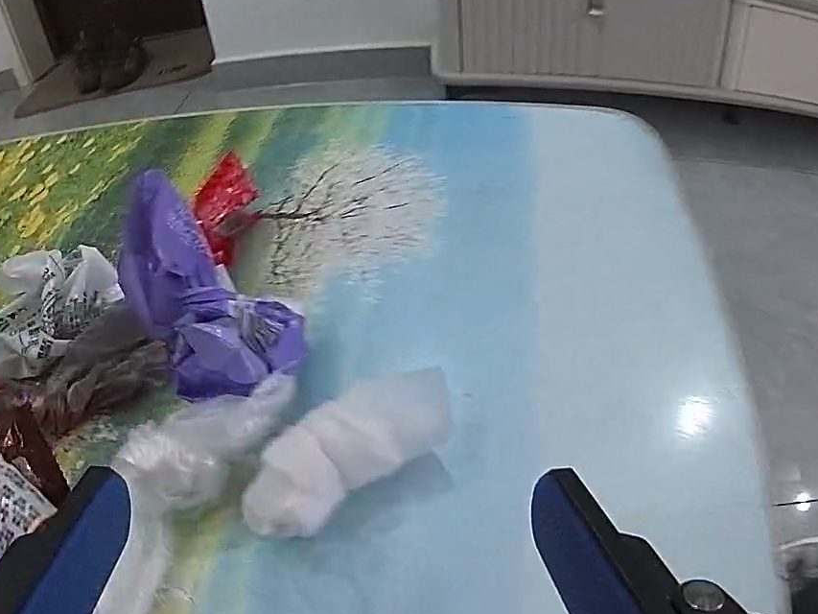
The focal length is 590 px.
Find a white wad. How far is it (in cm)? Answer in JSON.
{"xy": [351, 458], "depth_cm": 18.4}
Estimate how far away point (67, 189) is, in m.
0.378
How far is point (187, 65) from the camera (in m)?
1.743
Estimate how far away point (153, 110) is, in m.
1.546
